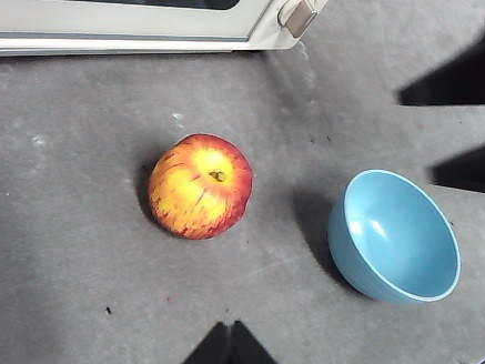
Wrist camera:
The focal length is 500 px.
For the apple, what's the left/right correction for the gripper? Roughly is fine.
Answer:
21mm to the left
Should you shift left or right to be lined up with the bowl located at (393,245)?
Answer:
right
From the tips of the fingers, how far forward along the approach axis is the bowl? Roughly is fine.
Answer:
336mm
